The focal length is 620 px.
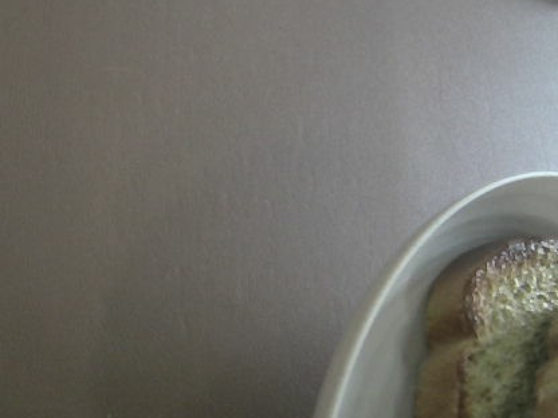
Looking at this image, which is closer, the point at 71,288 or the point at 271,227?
the point at 71,288

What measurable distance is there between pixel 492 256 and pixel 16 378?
145mm

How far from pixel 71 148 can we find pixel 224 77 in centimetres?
6.7

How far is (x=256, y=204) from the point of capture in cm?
23.3

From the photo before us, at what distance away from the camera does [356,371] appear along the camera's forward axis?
0.581 ft

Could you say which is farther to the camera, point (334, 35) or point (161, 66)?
point (334, 35)

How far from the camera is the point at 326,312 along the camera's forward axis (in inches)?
9.25

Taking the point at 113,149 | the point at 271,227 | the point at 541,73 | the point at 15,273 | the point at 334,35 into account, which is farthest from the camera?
the point at 541,73

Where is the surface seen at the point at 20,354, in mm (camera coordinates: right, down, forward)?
(-76, 43, 183)

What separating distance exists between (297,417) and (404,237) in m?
0.087

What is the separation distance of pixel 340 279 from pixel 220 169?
6.3 cm

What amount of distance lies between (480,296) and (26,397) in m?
0.134

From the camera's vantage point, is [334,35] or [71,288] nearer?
[71,288]

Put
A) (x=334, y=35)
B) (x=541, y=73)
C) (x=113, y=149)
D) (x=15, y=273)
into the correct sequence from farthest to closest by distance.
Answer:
(x=541, y=73) > (x=334, y=35) > (x=113, y=149) > (x=15, y=273)

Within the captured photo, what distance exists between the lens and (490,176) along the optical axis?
0.968ft

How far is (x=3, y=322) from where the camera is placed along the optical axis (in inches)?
7.21

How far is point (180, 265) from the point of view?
0.213 metres

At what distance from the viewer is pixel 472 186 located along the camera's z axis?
0.945 feet

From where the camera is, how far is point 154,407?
0.197 metres

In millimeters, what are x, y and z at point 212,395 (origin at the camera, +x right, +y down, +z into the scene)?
(-22, 62, 207)

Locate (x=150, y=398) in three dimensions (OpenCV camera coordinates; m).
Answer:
(-0.041, 0.060, 0.197)

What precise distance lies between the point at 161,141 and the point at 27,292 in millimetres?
69

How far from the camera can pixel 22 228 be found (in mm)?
192
